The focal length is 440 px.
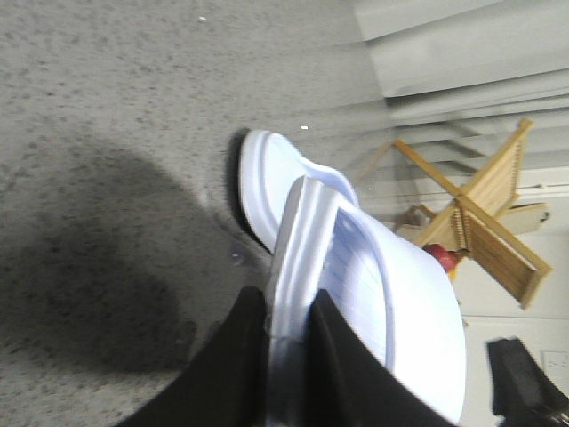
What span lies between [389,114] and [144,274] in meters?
0.801

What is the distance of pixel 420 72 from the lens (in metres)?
0.830

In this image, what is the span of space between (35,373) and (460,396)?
0.500 ft

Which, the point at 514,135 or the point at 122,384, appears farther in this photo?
the point at 514,135

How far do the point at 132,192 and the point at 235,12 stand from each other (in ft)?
0.580

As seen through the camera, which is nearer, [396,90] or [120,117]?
[120,117]

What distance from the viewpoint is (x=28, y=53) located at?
0.563 ft

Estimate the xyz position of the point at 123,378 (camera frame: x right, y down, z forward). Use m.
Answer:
(-0.075, 0.085, 0.206)

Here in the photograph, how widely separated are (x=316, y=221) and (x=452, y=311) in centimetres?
7.6

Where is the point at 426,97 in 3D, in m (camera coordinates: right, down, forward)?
(0.302, -0.210, 0.942)

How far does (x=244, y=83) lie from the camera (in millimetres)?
336

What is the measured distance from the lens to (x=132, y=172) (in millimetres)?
219

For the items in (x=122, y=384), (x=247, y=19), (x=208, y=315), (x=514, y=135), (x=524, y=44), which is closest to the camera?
(x=122, y=384)

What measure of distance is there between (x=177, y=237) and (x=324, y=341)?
0.576ft

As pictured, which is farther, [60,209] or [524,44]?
[524,44]

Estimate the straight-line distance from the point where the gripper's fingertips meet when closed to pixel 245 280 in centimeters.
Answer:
20.5

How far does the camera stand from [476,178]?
0.890 meters

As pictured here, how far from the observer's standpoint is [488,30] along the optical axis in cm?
72.7

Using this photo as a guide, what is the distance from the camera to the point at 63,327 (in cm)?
17.8

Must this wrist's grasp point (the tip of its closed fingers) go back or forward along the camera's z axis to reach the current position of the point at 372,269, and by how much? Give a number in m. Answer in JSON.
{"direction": "forward", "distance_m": 0.046}

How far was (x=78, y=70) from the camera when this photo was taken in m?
0.193

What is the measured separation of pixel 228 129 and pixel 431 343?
21.1 centimetres

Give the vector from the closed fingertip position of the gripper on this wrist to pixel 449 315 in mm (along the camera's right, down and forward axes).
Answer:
(57, 8, 37)

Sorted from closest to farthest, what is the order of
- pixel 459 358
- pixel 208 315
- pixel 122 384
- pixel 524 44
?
pixel 459 358 → pixel 122 384 → pixel 208 315 → pixel 524 44

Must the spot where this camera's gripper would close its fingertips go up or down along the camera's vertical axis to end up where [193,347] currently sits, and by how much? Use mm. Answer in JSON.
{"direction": "down", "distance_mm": 55}

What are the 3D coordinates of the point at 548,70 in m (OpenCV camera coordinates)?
(0.477, -0.226, 0.800)

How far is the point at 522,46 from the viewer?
2.467ft
